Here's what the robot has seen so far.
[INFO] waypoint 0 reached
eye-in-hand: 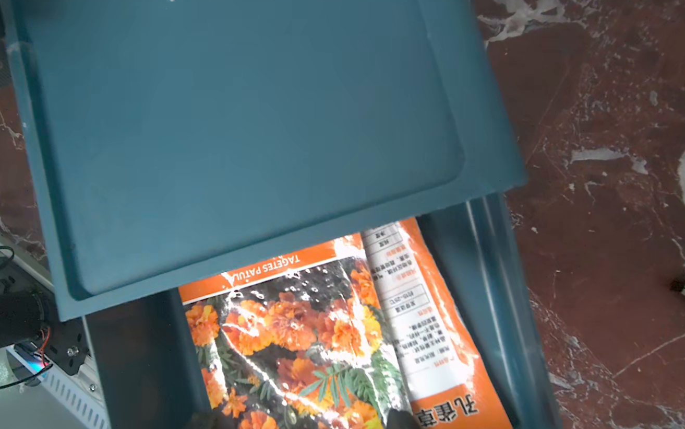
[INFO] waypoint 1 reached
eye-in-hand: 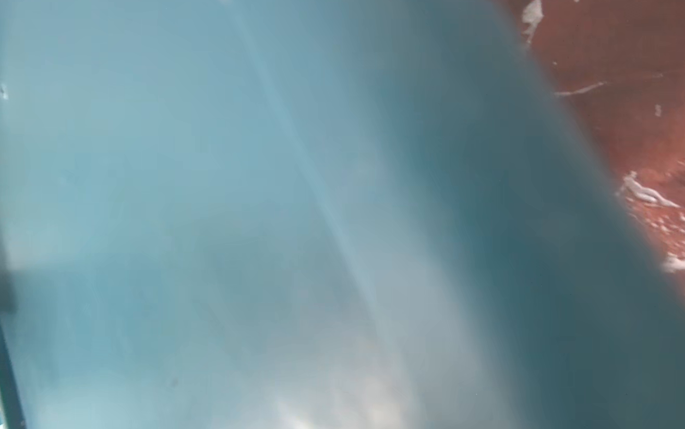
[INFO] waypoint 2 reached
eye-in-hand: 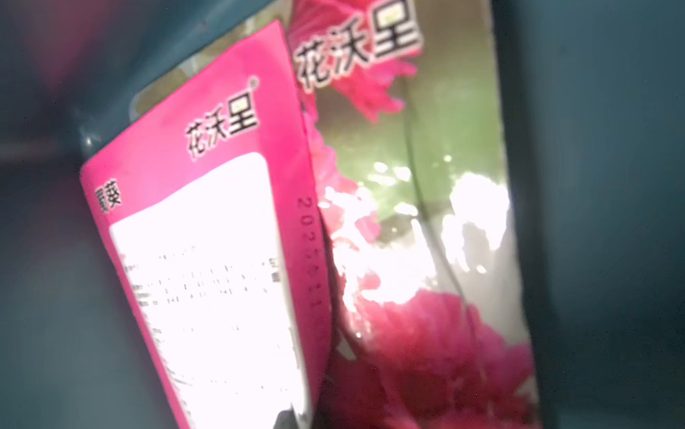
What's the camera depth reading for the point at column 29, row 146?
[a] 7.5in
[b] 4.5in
b
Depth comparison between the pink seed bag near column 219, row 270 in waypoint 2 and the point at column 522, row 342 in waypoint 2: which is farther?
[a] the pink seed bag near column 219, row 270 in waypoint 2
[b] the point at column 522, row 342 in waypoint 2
a
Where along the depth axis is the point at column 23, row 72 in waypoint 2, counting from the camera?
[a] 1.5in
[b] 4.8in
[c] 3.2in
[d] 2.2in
c
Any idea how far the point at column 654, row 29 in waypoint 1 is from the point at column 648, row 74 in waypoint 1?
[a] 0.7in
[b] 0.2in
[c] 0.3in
a
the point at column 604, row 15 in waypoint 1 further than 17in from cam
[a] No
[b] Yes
a
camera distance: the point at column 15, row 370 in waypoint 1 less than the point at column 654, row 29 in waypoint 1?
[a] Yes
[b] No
a
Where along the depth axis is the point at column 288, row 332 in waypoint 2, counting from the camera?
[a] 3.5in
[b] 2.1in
a
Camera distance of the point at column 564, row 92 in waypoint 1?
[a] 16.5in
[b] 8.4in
b
